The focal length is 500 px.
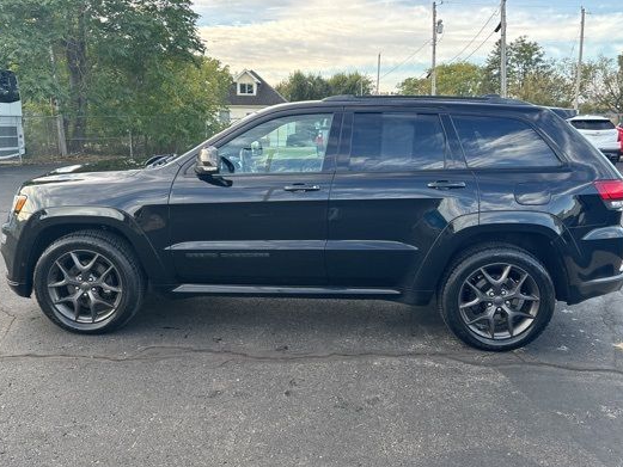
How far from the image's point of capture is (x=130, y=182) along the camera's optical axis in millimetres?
3804

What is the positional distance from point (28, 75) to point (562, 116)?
16.0m

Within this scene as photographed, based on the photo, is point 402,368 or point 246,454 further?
point 402,368

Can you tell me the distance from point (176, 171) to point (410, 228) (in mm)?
1806

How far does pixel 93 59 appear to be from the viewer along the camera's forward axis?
18.0m

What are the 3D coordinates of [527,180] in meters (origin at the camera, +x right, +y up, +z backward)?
(1.57, 0.38, -3.65)

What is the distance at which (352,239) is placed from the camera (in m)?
3.73

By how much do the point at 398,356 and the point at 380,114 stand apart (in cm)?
181

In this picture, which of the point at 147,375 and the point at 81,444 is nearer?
the point at 81,444

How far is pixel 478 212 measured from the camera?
3.62m

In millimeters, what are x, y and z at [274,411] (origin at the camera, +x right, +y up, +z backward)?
(-219, -1048, -2973)

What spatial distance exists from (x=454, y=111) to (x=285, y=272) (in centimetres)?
177

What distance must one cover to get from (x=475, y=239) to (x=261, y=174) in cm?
166

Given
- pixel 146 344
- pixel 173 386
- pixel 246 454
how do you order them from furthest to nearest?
pixel 146 344 > pixel 173 386 > pixel 246 454

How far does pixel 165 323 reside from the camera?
4.22 meters

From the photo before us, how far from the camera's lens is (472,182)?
3.65 meters

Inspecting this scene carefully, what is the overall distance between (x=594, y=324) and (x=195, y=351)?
3292 millimetres

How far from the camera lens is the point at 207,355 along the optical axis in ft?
12.0

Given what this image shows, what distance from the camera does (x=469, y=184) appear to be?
3648mm

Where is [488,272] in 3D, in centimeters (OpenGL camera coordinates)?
(131, -29, -376)

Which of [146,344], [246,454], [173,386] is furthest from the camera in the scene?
[146,344]

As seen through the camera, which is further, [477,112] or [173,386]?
[477,112]

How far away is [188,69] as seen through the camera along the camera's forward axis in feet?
74.1
